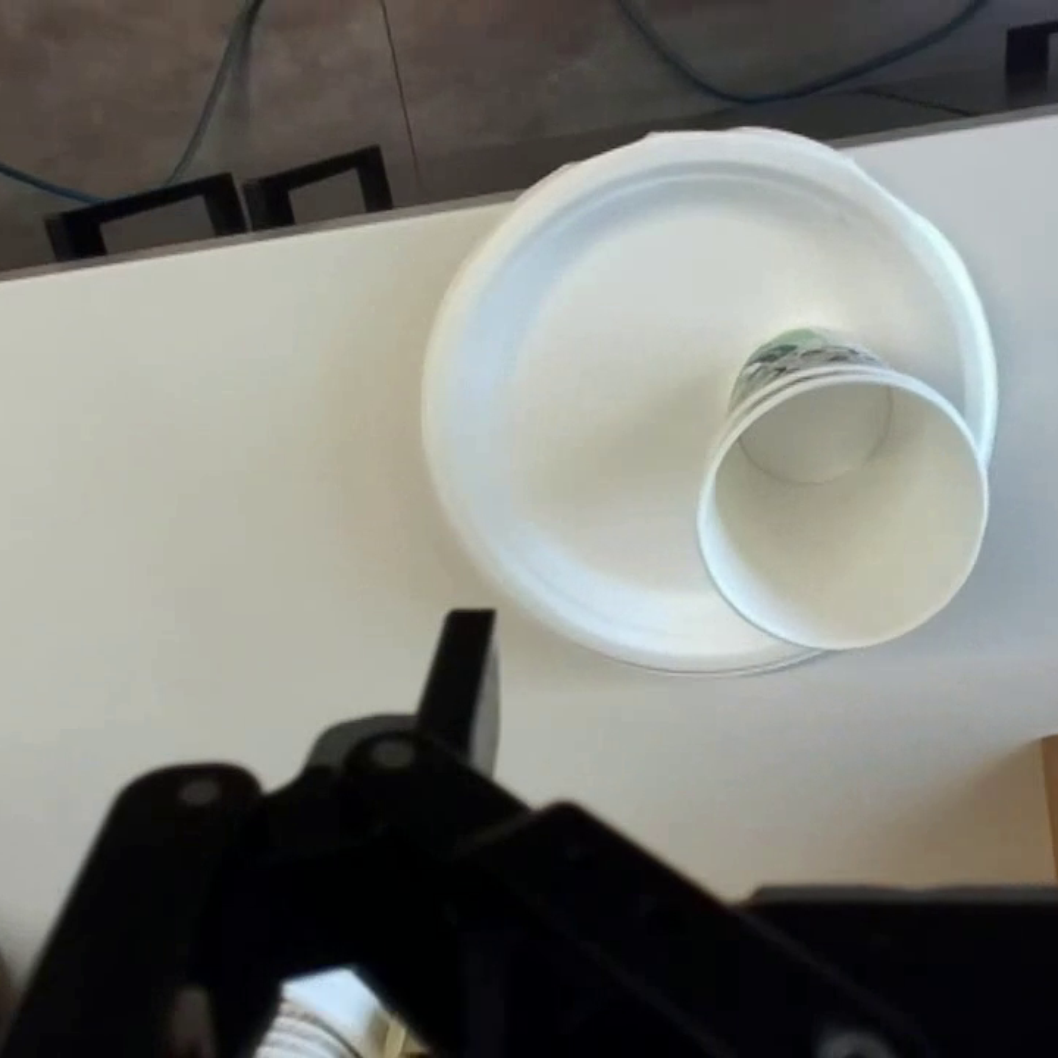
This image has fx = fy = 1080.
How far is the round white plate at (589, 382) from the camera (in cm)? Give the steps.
True size ≈ 22.0 cm
Edge pixels: (512, 597), (879, 187)
Apparent size = √((879 - 512)² + (597 - 187)²) = 550 px
Depth = focal length · true size / apparent size = 1080 · 22.0 / 550 = 43.2 cm
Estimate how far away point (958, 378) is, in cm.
41.1
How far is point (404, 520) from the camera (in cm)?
47.8
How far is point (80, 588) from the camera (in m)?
0.510
